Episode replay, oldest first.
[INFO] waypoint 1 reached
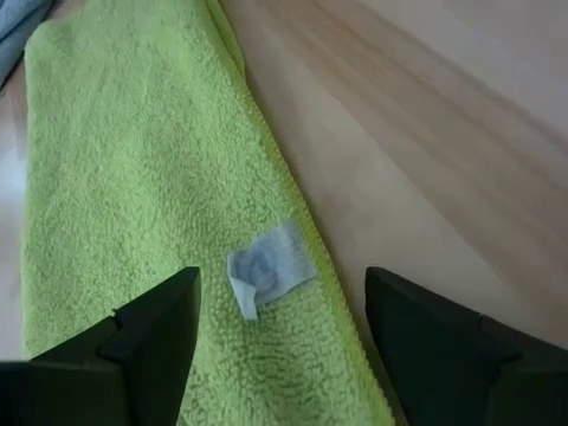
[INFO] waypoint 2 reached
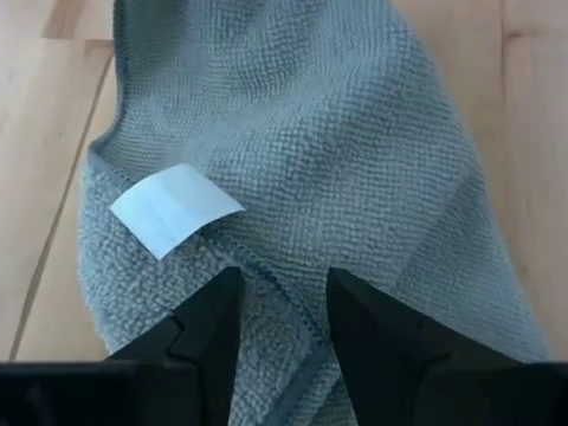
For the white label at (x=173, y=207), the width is 3 centimeters.
